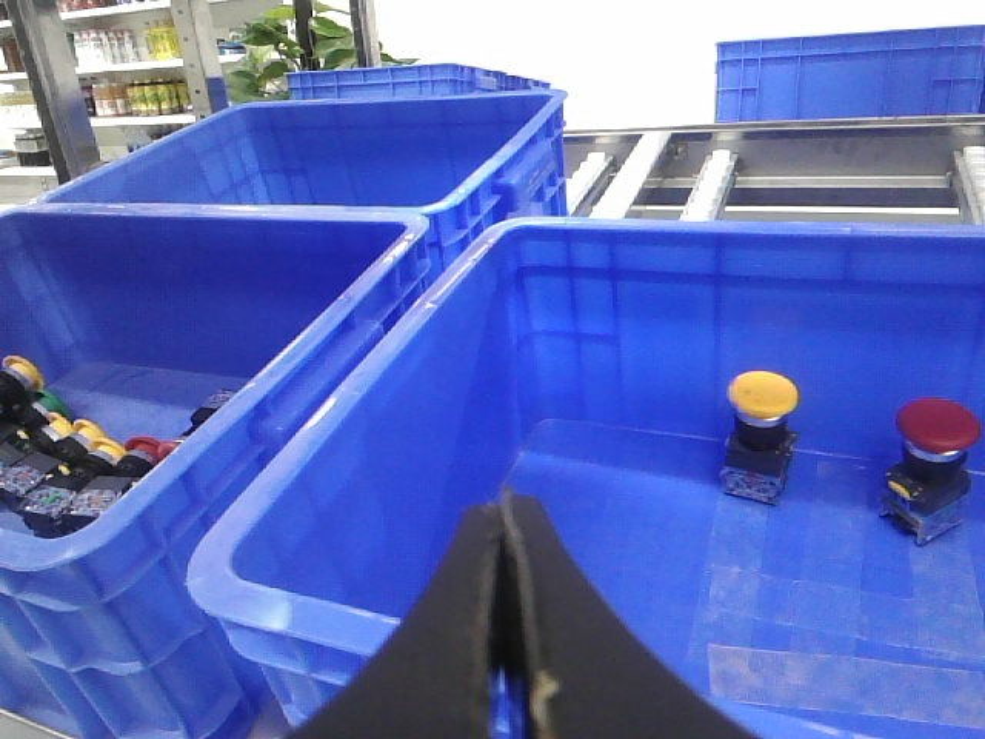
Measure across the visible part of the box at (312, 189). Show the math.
Actual span ≈ 47.2 cm
Endpoints: (50, 200), (563, 179)
Apparent span = sqrt((563 - 50)^2 + (200 - 179)^2) = 513 px
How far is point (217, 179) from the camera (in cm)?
85.6
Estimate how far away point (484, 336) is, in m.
0.45
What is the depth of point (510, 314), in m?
0.48
